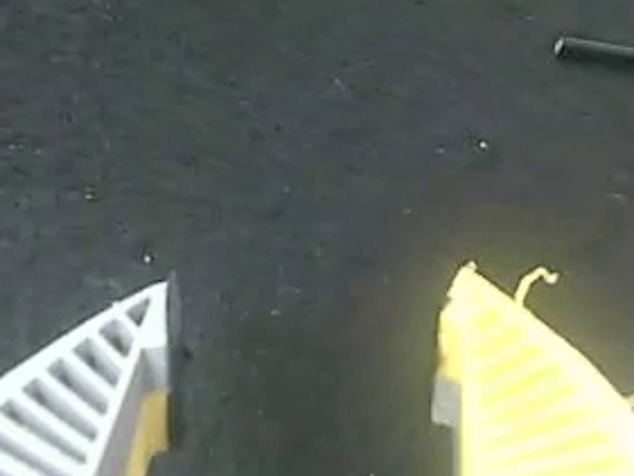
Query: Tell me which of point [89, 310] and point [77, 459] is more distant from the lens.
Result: Point [89, 310], I'd say.
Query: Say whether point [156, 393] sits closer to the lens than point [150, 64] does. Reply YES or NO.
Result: YES
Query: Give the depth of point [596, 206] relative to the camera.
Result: The depth is 22.6 centimeters.
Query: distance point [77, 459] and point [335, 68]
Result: Just about 14.7 centimeters.
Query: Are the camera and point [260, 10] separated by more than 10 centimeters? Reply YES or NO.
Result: YES
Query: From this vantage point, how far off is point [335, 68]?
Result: Roughly 23.0 centimeters.
